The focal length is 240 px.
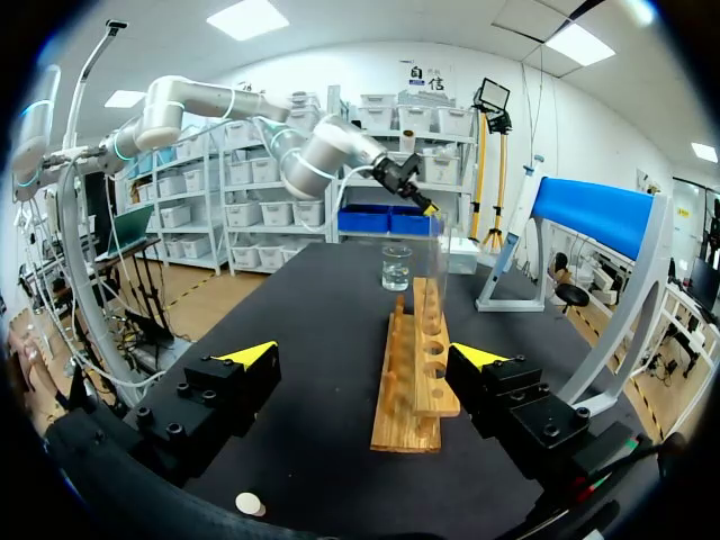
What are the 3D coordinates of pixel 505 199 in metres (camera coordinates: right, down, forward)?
(1.493, -0.678, 2.137)

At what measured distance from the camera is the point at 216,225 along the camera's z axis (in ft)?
7.66

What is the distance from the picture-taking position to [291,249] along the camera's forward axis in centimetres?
214.5

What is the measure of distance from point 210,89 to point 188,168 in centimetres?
297.6

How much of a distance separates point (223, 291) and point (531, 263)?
3.34 metres

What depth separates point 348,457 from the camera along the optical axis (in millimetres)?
172

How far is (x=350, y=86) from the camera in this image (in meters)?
1.98

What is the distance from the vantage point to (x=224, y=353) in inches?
11.63

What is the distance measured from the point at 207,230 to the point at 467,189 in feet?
8.73

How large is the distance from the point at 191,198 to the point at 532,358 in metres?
3.76

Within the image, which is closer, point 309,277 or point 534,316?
point 534,316

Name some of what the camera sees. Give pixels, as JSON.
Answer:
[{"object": "rack", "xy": [414, 366]}]

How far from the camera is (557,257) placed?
136.9cm

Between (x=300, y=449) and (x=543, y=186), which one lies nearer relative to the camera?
(x=300, y=449)

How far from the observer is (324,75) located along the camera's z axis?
1.95 m

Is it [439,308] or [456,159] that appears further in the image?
[456,159]

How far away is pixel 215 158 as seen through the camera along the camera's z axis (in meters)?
2.15

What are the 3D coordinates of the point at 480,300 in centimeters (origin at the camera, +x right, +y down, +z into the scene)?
(22.8, 7.3, 42.3)
